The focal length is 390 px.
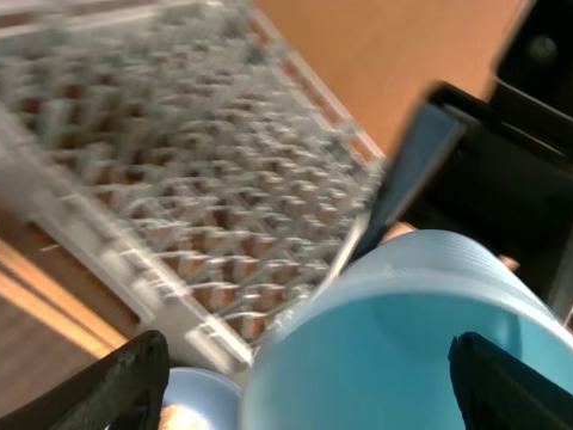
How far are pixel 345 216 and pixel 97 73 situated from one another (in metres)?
0.432

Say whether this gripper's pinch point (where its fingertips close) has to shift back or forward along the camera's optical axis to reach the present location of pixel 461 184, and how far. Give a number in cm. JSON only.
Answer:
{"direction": "forward", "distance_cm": 7.9}

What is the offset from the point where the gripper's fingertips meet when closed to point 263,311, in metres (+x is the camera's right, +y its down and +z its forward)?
(-0.035, 0.090, 0.409)

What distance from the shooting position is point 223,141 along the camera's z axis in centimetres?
60.2

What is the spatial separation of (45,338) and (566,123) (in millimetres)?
420

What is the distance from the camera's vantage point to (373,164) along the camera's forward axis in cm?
73.7

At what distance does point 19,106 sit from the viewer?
1.436 feet

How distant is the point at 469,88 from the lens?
74.8 cm

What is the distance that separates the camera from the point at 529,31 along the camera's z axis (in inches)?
5.22

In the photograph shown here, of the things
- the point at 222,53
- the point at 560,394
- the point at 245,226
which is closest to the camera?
the point at 560,394

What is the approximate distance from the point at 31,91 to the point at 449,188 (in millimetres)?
470

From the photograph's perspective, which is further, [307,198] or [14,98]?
[307,198]

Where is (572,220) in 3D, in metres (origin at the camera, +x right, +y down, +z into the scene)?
(0.115, 0.002, 0.148)

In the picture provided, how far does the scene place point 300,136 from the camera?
0.721m

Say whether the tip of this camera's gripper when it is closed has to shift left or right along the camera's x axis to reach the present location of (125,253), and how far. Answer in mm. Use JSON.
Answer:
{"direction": "left", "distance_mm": 153}

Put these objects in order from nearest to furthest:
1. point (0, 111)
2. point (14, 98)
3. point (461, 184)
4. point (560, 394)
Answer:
point (560, 394) < point (461, 184) < point (0, 111) < point (14, 98)

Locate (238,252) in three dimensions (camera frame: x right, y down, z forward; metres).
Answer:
(-0.063, 0.050, 0.525)

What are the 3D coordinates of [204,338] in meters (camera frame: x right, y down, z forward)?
(-0.079, 0.121, 0.386)

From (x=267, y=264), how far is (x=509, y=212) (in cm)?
40.3

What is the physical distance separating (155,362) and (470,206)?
15.1cm

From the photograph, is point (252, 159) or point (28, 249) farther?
point (252, 159)

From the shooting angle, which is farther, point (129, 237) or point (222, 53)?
point (222, 53)

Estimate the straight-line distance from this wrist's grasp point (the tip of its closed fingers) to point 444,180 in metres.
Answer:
0.117

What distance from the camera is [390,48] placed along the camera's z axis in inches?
30.24

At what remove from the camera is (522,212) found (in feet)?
0.543

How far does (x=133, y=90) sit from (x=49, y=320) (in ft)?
1.039

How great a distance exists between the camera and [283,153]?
0.673 m
